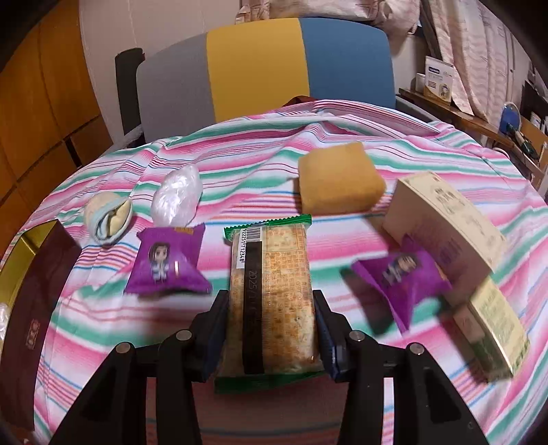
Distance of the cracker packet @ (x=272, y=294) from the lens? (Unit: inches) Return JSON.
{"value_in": 4.1}
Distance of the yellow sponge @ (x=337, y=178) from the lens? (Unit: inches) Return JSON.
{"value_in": 6.2}
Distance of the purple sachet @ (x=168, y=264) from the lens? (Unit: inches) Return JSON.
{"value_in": 4.6}
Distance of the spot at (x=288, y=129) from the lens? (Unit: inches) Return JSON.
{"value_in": 11.2}
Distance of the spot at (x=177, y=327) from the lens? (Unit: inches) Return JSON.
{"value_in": 4.6}
